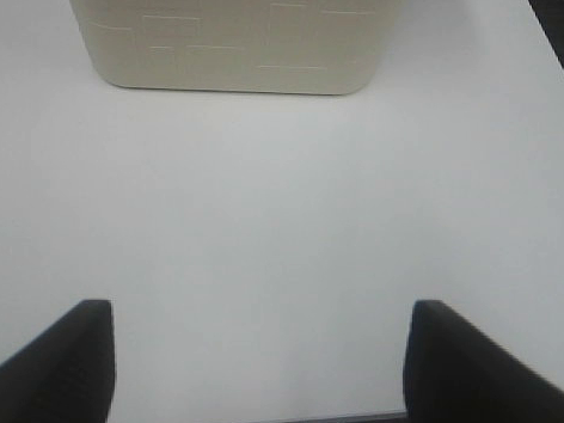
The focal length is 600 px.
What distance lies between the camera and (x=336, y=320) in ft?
1.113

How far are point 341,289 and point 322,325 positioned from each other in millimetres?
25

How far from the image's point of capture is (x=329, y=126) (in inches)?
16.16

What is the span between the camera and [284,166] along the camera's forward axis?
0.391 m

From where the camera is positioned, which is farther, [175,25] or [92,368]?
[175,25]

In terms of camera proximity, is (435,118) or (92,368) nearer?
(92,368)

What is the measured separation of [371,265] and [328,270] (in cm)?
2.6

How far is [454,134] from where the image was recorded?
0.415 m

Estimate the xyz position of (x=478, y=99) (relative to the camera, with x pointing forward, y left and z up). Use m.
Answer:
(0.432, -0.140, 0.080)

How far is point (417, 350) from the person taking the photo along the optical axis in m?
0.115

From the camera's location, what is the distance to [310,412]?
0.312m

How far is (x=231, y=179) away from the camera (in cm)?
38.2

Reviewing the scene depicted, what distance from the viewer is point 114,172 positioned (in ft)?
1.240

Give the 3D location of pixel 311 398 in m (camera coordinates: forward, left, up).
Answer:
(0.316, -0.015, -0.097)

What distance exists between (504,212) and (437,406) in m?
0.303

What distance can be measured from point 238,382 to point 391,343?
8.6 centimetres

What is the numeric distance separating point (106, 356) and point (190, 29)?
290 millimetres

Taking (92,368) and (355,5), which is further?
(355,5)

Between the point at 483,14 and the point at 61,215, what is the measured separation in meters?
0.353

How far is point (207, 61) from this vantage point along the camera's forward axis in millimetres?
390

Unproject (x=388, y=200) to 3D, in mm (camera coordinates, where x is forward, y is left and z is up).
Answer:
(383, -68, 7)
